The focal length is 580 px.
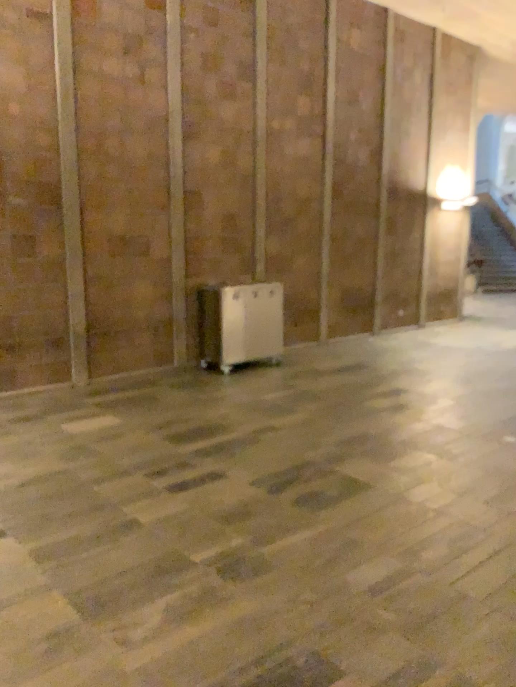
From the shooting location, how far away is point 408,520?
322 cm

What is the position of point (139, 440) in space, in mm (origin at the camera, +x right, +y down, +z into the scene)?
(-913, 756, 4430)

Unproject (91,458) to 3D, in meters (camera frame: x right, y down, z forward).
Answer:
(-1.17, 0.82, 4.04)

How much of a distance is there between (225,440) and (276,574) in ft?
6.02

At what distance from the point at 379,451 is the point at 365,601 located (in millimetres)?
1807

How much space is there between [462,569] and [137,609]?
4.99 ft

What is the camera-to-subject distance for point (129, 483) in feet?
12.0

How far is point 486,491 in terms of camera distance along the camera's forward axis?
3600 millimetres

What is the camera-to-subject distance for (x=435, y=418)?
4914 mm

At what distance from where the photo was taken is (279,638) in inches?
89.1

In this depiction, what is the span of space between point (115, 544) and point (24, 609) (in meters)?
0.58

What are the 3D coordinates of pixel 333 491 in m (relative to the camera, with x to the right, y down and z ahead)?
(0.46, 0.93, 3.58)

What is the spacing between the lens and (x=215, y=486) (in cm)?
365

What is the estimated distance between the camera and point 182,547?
9.57 ft

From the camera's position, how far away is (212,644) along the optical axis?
2.23m

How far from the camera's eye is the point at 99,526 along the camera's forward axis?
3129mm
